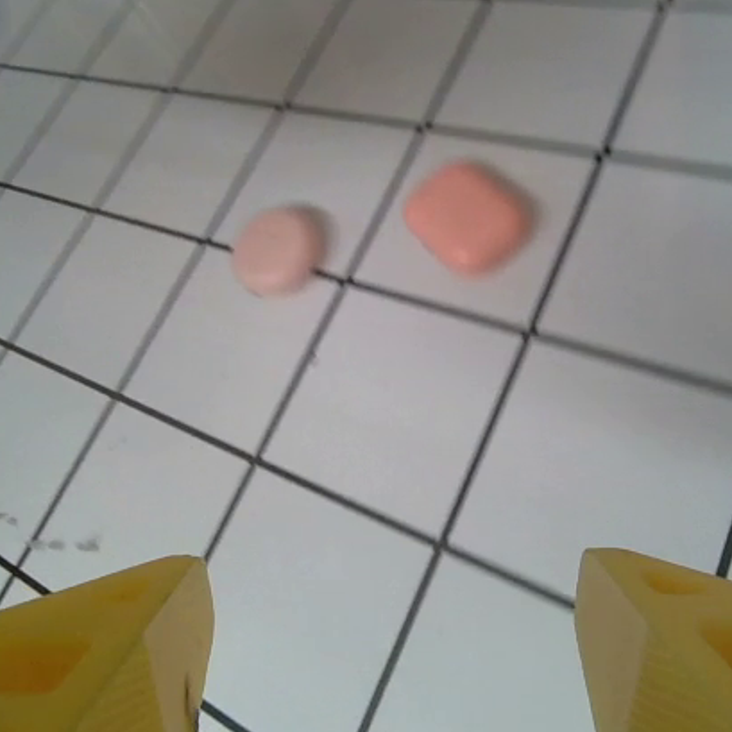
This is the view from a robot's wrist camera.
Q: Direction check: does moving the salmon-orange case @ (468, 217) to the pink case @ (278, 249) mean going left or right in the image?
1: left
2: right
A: 1
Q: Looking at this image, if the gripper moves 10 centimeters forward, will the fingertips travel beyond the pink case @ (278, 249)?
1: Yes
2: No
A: 2
